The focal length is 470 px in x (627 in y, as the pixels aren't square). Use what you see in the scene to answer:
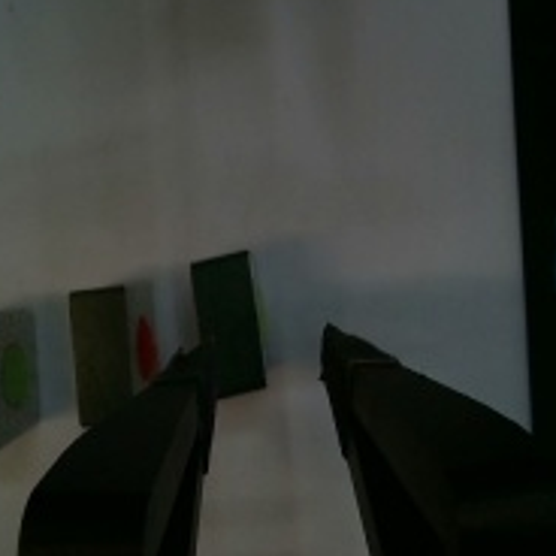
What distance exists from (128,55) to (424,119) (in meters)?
0.125

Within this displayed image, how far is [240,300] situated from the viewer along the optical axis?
18.3 cm

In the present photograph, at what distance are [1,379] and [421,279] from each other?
0.169 metres

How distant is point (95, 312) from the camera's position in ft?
0.580

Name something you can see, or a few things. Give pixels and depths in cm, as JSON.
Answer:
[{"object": "white cutting board", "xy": [191, 131], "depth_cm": 19.8}]

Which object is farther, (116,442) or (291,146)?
(291,146)

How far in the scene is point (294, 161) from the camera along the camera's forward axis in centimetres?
19.8

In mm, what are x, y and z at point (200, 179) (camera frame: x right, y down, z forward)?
(-32, -31, 198)

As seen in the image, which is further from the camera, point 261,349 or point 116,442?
point 261,349

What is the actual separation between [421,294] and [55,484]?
0.159 metres

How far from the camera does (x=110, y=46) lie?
0.647 ft

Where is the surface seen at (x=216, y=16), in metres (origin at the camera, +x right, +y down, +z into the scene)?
(-0.026, -0.081, 0.198)

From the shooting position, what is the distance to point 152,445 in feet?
0.279

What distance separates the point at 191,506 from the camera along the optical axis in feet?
0.370

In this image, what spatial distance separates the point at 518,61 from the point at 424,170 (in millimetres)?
49

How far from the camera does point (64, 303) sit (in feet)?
0.646

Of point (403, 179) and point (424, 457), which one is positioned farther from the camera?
point (403, 179)

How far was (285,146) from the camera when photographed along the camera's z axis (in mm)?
198
